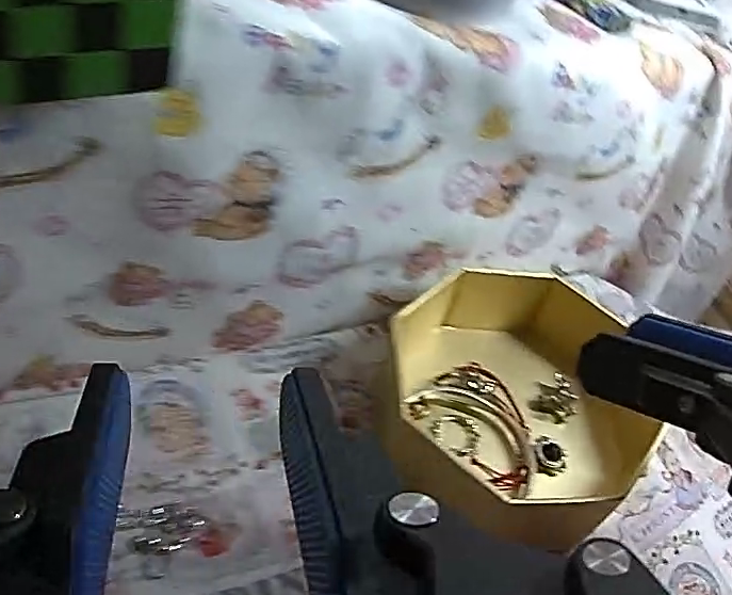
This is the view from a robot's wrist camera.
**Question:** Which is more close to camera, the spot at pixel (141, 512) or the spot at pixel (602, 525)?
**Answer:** spot at pixel (141, 512)

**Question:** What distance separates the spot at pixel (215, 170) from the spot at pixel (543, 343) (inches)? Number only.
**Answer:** 7.7

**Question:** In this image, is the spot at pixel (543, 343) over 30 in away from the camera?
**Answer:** no

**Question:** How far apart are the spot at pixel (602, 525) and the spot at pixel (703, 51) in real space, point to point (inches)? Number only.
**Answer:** 9.8

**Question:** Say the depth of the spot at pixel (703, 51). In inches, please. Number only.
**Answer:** 12.5

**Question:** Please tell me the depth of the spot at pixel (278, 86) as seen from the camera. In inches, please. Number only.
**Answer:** 7.6

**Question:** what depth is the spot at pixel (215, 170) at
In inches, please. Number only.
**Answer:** 8.0

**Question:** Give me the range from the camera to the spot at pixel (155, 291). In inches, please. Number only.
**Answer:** 9.2

